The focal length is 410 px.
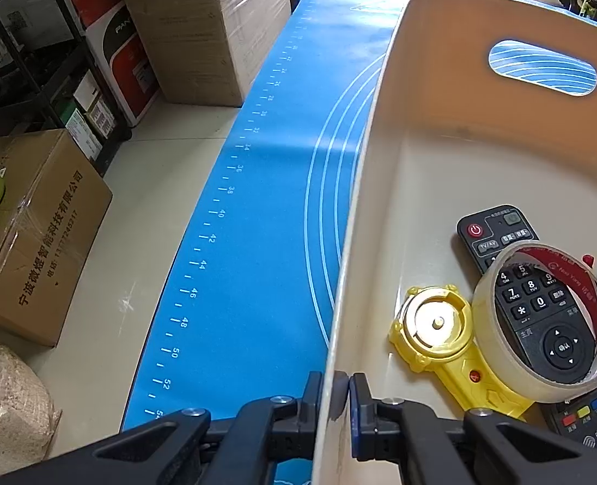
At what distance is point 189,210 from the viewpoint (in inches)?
33.40

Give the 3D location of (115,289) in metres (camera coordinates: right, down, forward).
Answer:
(-0.377, 0.086, 0.774)

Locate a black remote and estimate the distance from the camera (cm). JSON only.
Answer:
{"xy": [540, 310], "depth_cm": 19.8}

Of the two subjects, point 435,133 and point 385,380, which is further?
point 435,133

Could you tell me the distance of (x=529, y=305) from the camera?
0.201 m

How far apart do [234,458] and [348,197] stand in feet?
0.716

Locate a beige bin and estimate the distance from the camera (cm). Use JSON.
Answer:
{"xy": [529, 158], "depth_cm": 27.1}

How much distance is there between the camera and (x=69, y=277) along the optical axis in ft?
2.513

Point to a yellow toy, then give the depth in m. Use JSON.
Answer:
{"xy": [448, 343], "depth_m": 0.199}

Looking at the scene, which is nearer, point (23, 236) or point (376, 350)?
point (376, 350)

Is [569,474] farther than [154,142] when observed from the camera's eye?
No

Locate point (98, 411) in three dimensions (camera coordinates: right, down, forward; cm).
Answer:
(-38.0, 29.9, 64.7)

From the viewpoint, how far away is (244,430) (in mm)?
82

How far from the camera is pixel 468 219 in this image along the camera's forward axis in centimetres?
23.6

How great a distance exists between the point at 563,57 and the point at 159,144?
2.922ft

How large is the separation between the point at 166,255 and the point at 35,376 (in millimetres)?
371

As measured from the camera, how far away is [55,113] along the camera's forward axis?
737mm

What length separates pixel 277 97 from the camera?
0.329 meters

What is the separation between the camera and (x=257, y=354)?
0.739ft

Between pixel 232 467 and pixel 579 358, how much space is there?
20.3cm
